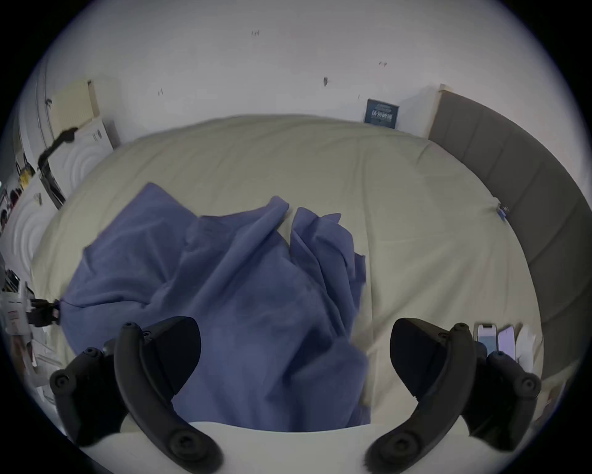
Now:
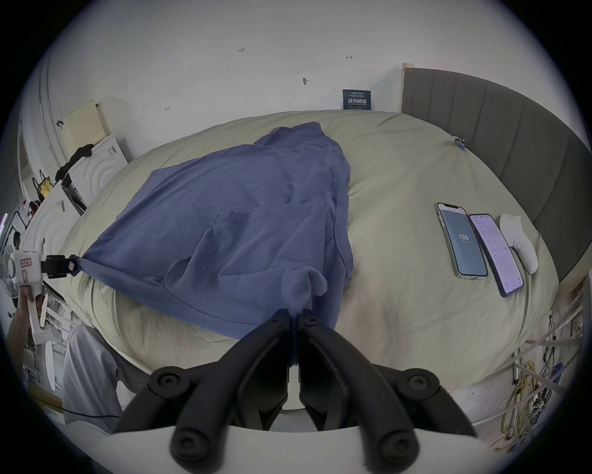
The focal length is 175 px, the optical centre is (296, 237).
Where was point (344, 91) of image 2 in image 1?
[369, 101]
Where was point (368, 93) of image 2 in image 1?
[396, 108]
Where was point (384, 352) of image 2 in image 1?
out of view
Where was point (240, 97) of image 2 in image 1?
[245, 88]
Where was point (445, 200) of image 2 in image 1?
[484, 316]
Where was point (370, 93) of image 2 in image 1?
[398, 109]
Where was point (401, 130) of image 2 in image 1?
[443, 178]
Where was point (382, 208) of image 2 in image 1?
hidden
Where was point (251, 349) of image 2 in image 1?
on the gripper
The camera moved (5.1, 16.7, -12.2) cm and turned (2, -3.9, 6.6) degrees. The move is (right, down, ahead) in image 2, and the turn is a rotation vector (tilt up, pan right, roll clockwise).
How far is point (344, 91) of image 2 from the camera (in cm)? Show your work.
Match in image 1: (369, 101)
Lens distortion: too large to triangulate
Depth by eye: about 79.0 cm
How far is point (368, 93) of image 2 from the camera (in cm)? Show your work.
Match in image 1: (396, 108)
Lens distortion: too large to triangulate
Depth by eye: about 77.4 cm
